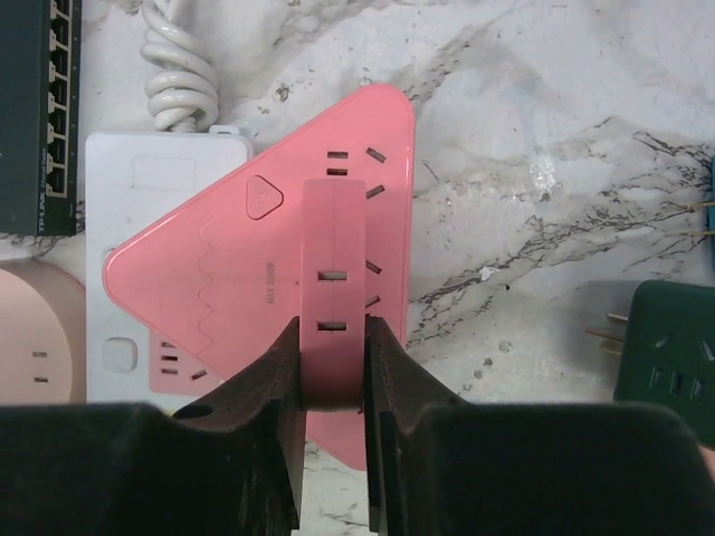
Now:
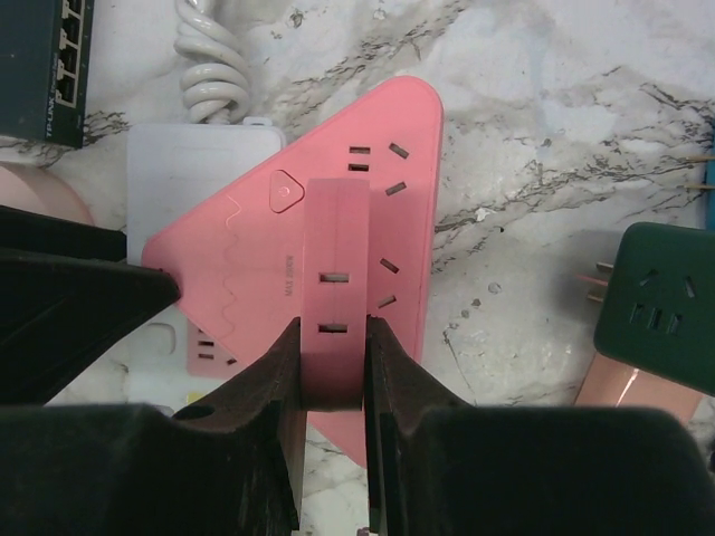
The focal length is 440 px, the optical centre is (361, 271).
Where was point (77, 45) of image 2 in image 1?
[65, 135]
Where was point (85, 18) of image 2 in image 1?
[71, 109]
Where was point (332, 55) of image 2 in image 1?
hidden
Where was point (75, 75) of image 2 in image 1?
[64, 165]
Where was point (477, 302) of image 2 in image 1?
[489, 361]
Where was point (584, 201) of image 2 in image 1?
[588, 253]
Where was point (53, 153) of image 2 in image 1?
[46, 242]
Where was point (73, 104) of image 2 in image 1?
[64, 194]
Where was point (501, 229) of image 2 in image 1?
[506, 287]
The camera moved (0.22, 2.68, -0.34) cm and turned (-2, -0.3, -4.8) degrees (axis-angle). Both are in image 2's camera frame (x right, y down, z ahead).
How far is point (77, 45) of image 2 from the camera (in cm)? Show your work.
In image 1: (65, 135)
Lens distortion: small
Without the rotation = (65, 135) rotated by (2, 0.3, 4.8) degrees = (78, 94)
Shift in y = 94 − 45 = 49 px
Pixels from centre = 94 − 271 = -177 px
Depth = (focal length × move down − pixels from centre × move ahead) / shift = (440 × 2.68 − (-177) × (-0.34)) / 49 = (1179.2 − 60.18) / 49 = 1119.02 / 49 = 22.8 cm
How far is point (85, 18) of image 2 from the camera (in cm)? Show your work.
In image 1: (71, 109)
Lens distortion: small
Without the rotation = (71, 109) rotated by (2, 0.3, 4.8) degrees = (85, 68)
Shift in y = 68 − 18 = 50 px
Pixels from centre = 68 − 271 = -203 px
Depth = (focal length × move down − pixels from centre × move ahead) / shift = (440 × 2.68 − (-203) × (-0.34)) / 50 = (1179.2 − 69.02) / 50 = 1110.18 / 50 = 22.2 cm
